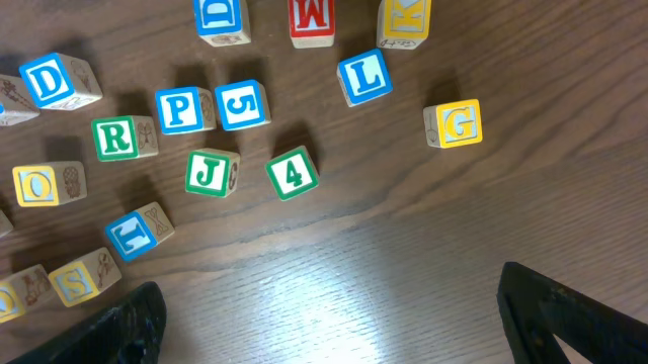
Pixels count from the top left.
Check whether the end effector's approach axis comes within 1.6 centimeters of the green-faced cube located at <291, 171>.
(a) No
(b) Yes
a
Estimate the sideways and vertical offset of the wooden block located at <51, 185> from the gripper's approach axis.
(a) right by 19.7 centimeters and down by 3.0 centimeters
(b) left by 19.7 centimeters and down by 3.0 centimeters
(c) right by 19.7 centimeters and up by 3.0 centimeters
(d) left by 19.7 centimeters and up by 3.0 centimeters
b
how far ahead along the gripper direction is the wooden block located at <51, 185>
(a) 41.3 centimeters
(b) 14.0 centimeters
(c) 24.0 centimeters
b
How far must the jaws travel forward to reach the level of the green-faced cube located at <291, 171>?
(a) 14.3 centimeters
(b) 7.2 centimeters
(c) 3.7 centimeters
a
